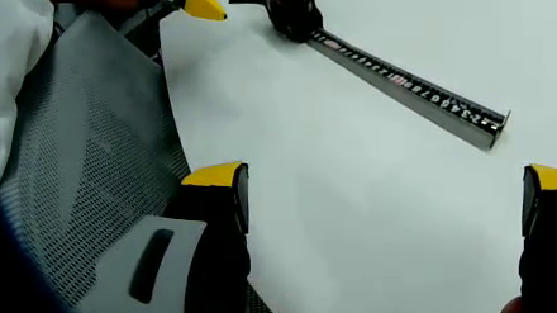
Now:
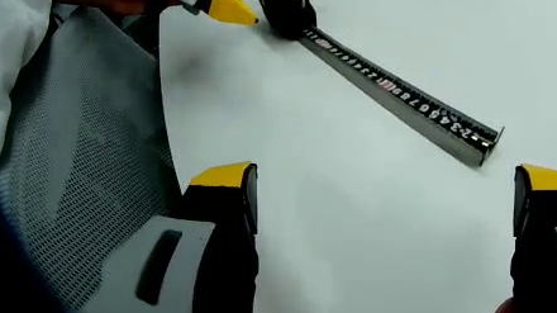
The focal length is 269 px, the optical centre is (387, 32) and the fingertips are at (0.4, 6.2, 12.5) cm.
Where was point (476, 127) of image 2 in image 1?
[485, 112]
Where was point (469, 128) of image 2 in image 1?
[478, 114]
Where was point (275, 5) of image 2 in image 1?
[281, 9]
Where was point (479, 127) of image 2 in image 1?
[487, 112]
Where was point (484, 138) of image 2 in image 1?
[493, 122]
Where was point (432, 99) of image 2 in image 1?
[442, 90]
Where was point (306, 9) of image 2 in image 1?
[313, 12]
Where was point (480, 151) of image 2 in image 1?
[490, 133]
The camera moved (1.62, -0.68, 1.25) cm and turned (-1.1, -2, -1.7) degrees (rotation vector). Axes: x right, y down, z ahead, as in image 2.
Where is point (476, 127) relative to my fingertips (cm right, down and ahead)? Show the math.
Same point in image 1: (485, 112)
Lens distortion: significant, but it mostly cancels in the depth
With the camera's turn undone = (485, 112) rotated by (1.1, 2, 1.7) degrees = (493, 110)
Shift in x = 493 - 476 = 17 px
Pixels from centre = 493 - 387 = 106 px
Depth = (focal length * move right - pixels from centre * move ahead) / shift = (269 * 1.62 - 106 * 1.25) / 17 = (435.78 - 132.5) / 17 = 303.28 / 17 = 17.8 cm
Right of the camera ≈ 6.5 cm
Down from the camera ≈ 6.8 cm
Offset = (right, down, depth) - fingertips = (6.5, 6.8, 17.8) - (0.4, 6.2, 12.5) = (6.1, 0.6, 5.3) cm
Would closing now pinch that exact spot? no
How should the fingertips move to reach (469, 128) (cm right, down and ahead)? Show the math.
Same point in image 1: (478, 114)
Lens distortion: small
With the camera's turn undone = (478, 114) rotated by (1.1, 2, 1.7) degrees = (486, 112)
Shift in x = 486 - 469 = 17 px
Pixels from centre = 486 - 387 = 99 px
Depth = (focal length * move right - pixels from centre * move ahead) / shift = (269 * 1.62 - 99 * 1.25) / 17 = (435.78 - 123.75) / 17 = 312.03 / 17 = 18.4 cm
Right of the camera ≈ 6.0 cm
Down from the camera ≈ 7.1 cm
Offset = (right, down, depth) - fingertips = (6.0, 7.1, 18.4) - (0.4, 6.2, 12.5) = (5.6, 0.9, 5.9) cm
Would closing now pinch that exact spot? no
